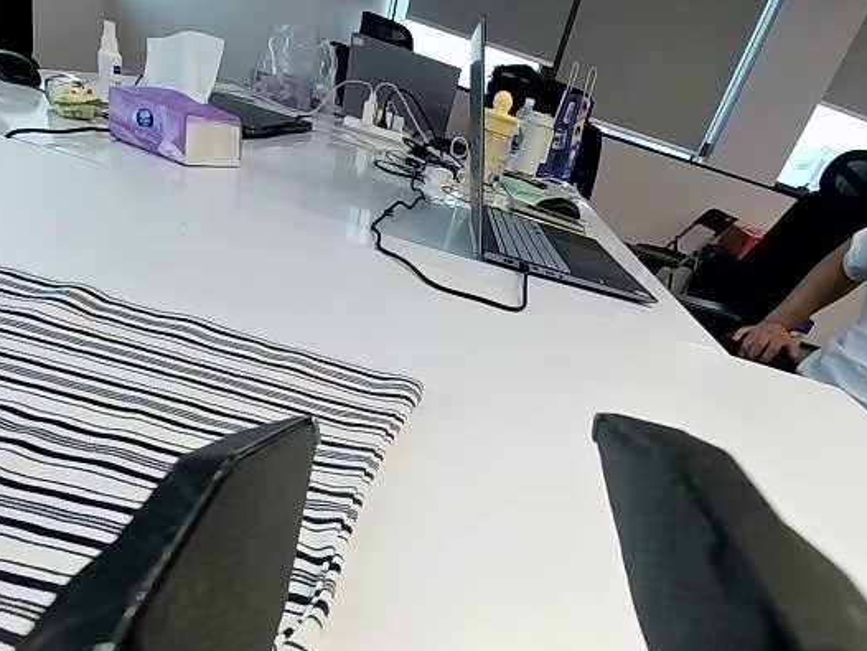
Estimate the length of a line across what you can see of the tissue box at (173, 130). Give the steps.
True size ≈ 7.3 cm
Edge pixels: (164, 155), (186, 96)
Size in the image = √((186 - 164)² + (155 - 96)²) = 63 px
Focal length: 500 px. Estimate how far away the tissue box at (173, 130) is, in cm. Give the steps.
Depth = focal length × true size / size in the image = 500 × 7.3 / 63 = 57.9 cm
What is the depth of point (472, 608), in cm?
20.2
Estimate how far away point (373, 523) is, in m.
0.221
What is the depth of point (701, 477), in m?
0.067
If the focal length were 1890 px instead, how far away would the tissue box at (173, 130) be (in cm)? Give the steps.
Depth = focal length × true size / size in the image = 1890 × 7.3 / 63 = 219.0 cm
